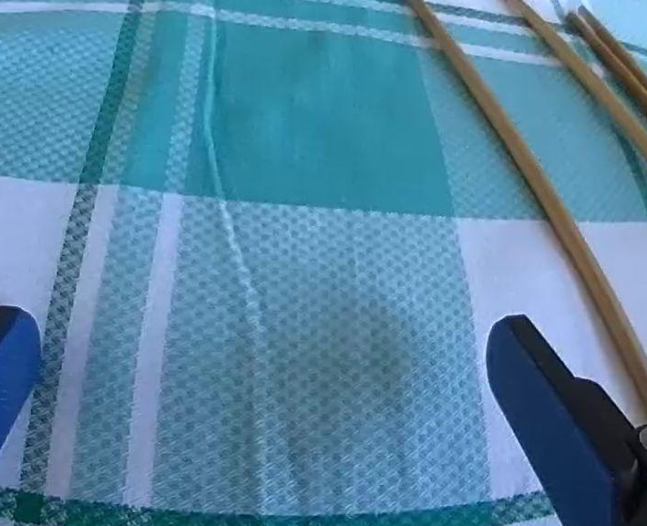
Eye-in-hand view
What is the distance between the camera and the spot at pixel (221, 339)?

12.2 cm

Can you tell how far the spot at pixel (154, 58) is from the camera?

15.6 cm

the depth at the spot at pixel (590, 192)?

16.8 cm

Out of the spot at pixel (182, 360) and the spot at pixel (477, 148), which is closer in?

the spot at pixel (182, 360)

